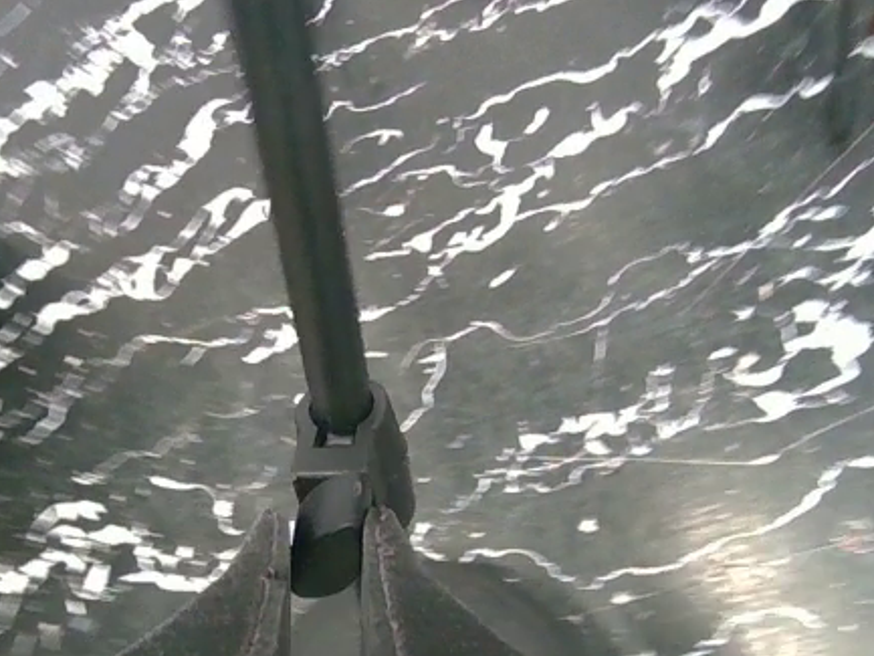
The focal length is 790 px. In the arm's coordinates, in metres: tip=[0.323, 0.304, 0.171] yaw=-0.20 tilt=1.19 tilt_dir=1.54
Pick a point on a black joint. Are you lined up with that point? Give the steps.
Black joint: at (348, 465)
Spot straight below the gripper: (507, 592)
Offset right in the image ≈ 0.008 m, ignoring height (the point only appears left of the landing spot because of the viewpoint)
Offset up in the image ≈ 0.009 m
Image right, in the arm's axes = (cos(yaw), sin(yaw)) = (cos(-0.20), sin(-0.20)) = (0.980, -0.199)
Image up, in the arm's axes = (-sin(yaw), cos(yaw)) = (0.199, 0.980)
Move = offset right · image right + offset up · image up = 0.008 · (0.980, -0.199) + 0.009 · (0.199, 0.980) = (0.010, 0.007) m
Target = tip + move = (0.323, 0.304) + (0.010, 0.007) = (0.333, 0.311) m
Distance to move = √(0.010² + 0.007²) = 0.012 m
Lined up (within 0.02 m)? 0.012 < 0.02, so yes
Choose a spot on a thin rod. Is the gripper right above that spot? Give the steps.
Thin rod: at (299, 174)
Spot straight below the gripper: (507, 592)
Offset right in the image ≈ 0.017 m, ignoring height (the point only appears left of the landing spot because of the viewpoint)
Offset up in the image ≈ 0.042 m
Image right, in the arm's axes = (cos(yaw), sin(yaw)) = (cos(-0.20), sin(-0.20)) = (0.980, -0.199)
Image up, in the arm's axes = (-sin(yaw), cos(yaw)) = (0.199, 0.980)
Move = offset right · image right + offset up · image up = 0.017 · (0.980, -0.199) + 0.042 · (0.199, 0.980) = (0.025, 0.038) m
Target = tip + move = (0.323, 0.304) + (0.025, 0.038) = (0.348, 0.342) m
Distance to move = √(0.025² + 0.038²) = 0.045 m
Lined up (within 0.02 m)? 0.045 ≥ 0.02, so no
